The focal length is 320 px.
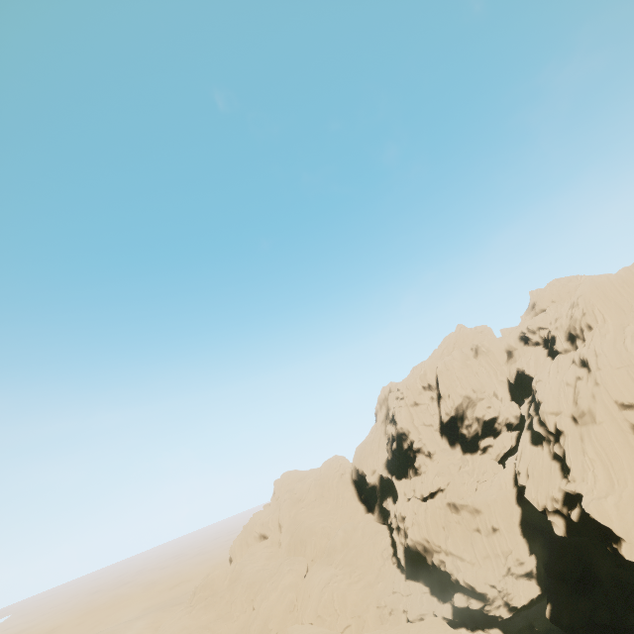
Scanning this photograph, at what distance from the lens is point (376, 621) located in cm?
5284

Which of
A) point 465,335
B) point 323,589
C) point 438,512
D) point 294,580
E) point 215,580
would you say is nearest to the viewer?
point 438,512

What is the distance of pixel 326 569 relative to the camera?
6097cm

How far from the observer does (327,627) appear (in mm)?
53156

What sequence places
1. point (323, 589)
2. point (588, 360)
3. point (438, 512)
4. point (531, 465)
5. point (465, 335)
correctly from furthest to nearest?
point (465, 335) > point (323, 589) > point (438, 512) > point (531, 465) > point (588, 360)

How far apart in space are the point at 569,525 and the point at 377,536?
37.0 m

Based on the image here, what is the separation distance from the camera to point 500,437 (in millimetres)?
60281

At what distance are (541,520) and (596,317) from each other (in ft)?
99.6

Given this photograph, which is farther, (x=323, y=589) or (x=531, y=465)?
(x=323, y=589)

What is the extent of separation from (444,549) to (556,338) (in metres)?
39.3

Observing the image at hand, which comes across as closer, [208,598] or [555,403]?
[555,403]

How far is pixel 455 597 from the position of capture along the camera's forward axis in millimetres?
47406

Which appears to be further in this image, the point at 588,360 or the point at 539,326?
the point at 539,326

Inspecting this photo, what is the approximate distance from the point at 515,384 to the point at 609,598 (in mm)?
34457

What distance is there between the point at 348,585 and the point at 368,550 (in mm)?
7767

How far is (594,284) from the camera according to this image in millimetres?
50938

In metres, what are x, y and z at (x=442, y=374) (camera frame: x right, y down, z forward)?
(23.71, 10.96, 59.97)

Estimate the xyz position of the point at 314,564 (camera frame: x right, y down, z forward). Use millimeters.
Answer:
(-526, 52531, 67375)

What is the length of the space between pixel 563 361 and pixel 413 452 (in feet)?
96.6

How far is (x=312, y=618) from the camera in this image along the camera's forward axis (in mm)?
53719

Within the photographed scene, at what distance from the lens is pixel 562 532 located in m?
38.5

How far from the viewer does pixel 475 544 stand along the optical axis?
48.3 metres

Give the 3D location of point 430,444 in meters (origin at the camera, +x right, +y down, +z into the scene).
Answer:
(20.71, 23.24, 57.88)
